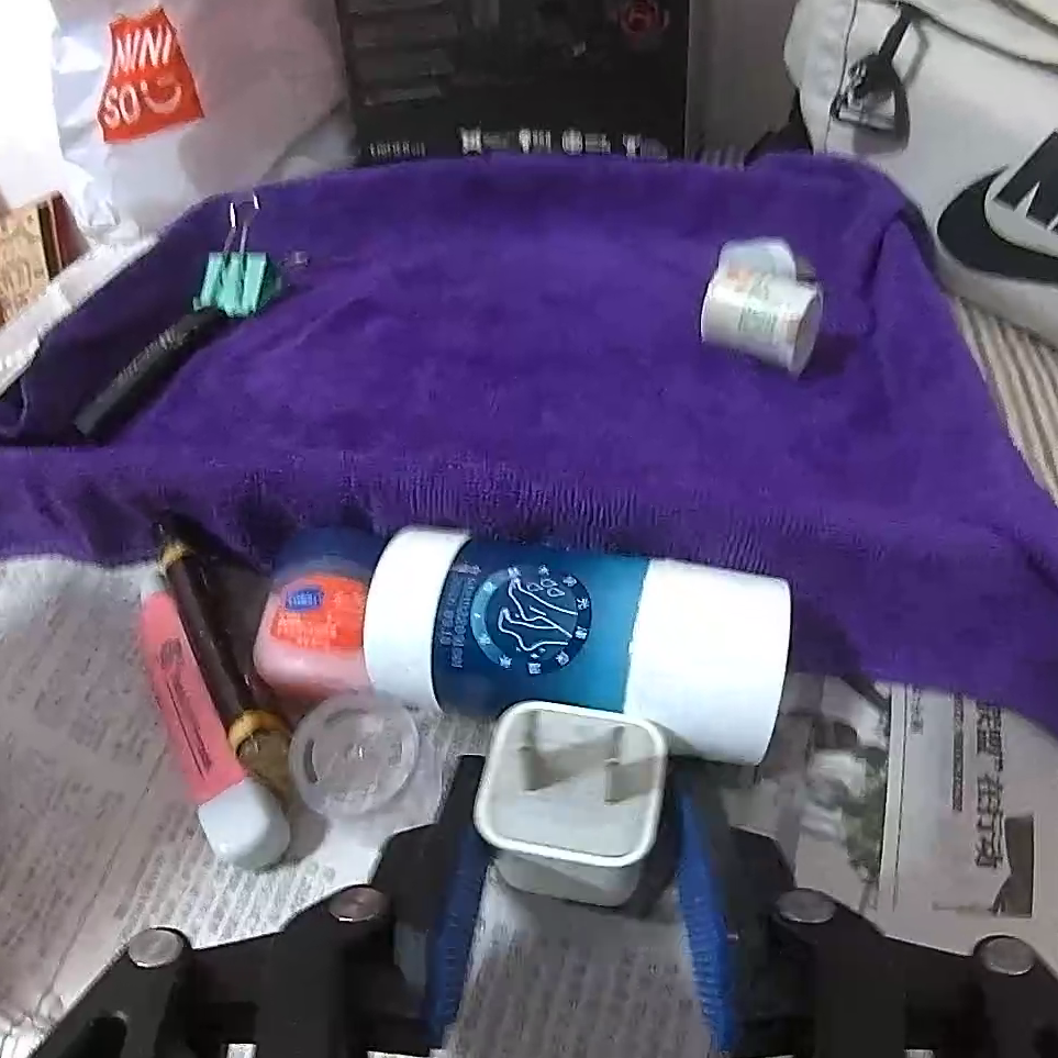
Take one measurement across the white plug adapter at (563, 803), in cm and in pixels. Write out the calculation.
True size ≈ 2.8 cm
Edge pixels: (476, 796), (663, 813)
Apparent size = sqrt((663 - 476)^2 + (813 - 796)^2) = 188 px
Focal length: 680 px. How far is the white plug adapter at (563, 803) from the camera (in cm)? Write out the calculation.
Depth = focal length * true size / apparent size = 680 * 2.8 / 188 = 10.1 cm
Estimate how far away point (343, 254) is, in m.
0.266
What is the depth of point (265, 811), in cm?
11.6
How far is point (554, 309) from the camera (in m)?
0.224
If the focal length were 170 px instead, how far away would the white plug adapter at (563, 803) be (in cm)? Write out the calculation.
Depth = focal length * true size / apparent size = 170 * 2.8 / 188 = 2.5 cm
